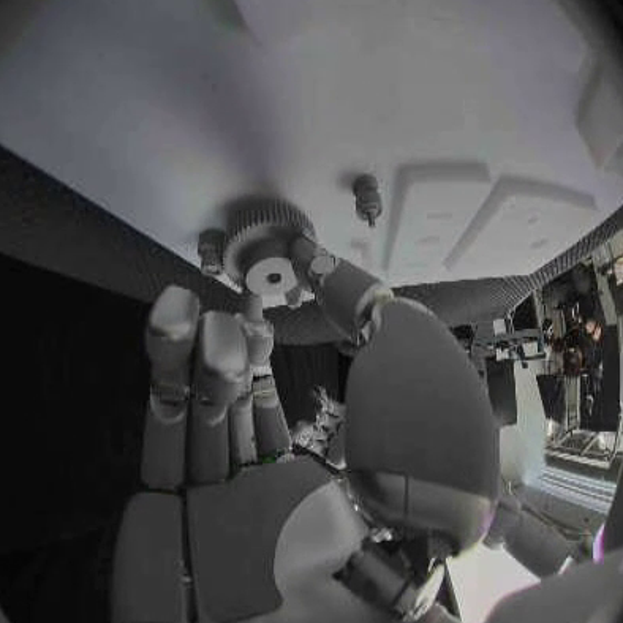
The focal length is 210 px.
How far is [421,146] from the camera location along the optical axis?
0.273 ft

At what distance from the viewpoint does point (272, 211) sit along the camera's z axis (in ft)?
0.380

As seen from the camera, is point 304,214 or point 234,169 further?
point 304,214

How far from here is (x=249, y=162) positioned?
0.291 feet

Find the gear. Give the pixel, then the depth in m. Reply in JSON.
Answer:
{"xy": [266, 252], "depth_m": 0.119}

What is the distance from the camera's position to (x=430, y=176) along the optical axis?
0.306ft

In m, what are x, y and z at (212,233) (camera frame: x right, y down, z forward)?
(-0.064, -0.043, 0.129)

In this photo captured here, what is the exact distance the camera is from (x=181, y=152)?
2.93 inches

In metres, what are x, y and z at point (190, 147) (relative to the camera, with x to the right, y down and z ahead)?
(-0.051, -0.058, 0.074)

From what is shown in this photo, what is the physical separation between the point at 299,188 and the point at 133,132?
0.083m

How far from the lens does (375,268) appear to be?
7.98 inches

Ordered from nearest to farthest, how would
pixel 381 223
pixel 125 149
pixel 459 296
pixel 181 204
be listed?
pixel 125 149 < pixel 181 204 < pixel 381 223 < pixel 459 296

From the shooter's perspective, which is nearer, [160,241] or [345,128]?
[345,128]

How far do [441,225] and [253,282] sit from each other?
0.129m

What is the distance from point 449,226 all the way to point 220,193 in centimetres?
14.7

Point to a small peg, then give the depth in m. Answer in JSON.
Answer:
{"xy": [369, 195], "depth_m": 0.101}

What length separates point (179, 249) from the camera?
0.142 meters

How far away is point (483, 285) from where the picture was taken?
0.261m

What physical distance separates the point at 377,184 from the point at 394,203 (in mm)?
19

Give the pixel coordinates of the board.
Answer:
[396, 52]
